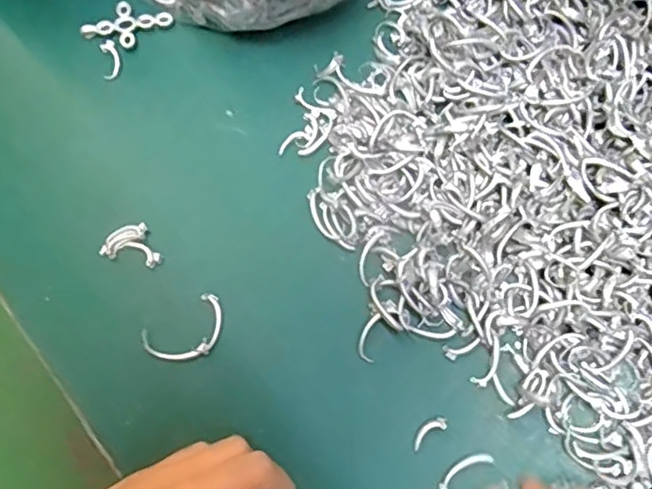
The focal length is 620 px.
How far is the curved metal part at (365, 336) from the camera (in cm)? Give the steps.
Edge pixels: (375, 312), (365, 361)
Physical size ≈ 2.5 cm
Size in the image = sqrt((375 - 365)^2 + (361 - 312)^2) = 50 px
Depth = focal length * physical size / size in the image = 620 * 2.5 / 50 = 31.0 cm
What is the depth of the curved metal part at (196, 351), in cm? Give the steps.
Edge pixels: (146, 352), (222, 308)
Physical size ≈ 4.3 cm
Size in the image = sqrt((222 - 146)^2 + (352 - 308)^2) = 88 px
Depth = focal length * physical size / size in the image = 620 * 4.3 / 88 = 30.3 cm
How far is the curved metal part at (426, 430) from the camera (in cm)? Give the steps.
Edge pixels: (413, 446), (446, 419)
Physical size ≈ 2.1 cm
Size in the image = sqrt((446 - 413)^2 + (446 - 419)^2) = 43 px
Depth = focal length * physical size / size in the image = 620 * 2.1 / 43 = 30.3 cm
